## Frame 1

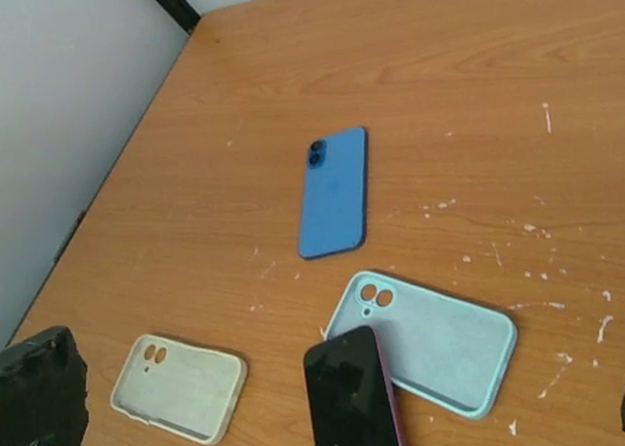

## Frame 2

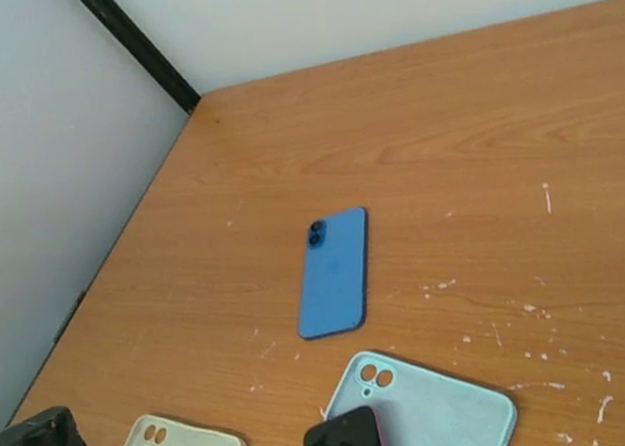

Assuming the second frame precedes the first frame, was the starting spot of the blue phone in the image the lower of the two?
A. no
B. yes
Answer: B
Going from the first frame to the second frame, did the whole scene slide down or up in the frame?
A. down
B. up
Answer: A
